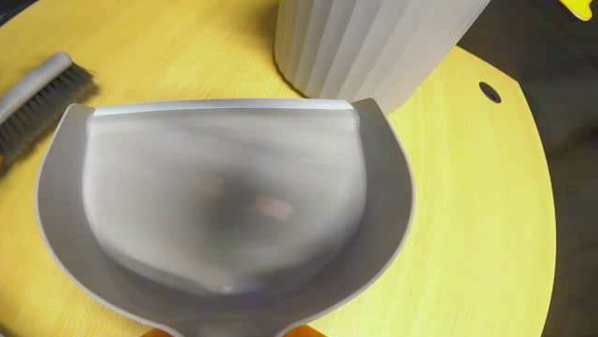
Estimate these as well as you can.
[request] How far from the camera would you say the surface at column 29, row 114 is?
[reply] 19.1 centimeters.
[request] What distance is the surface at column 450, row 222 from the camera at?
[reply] The surface at column 450, row 222 sits about 28.3 centimeters away.
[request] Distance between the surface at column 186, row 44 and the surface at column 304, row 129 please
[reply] About 25.2 centimeters apart.
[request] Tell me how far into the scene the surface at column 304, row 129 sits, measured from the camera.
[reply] Its depth is about 19.0 centimeters.
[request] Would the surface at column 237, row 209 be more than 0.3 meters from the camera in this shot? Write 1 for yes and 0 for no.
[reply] 0
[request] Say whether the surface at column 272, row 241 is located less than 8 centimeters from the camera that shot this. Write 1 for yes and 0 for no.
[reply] 0
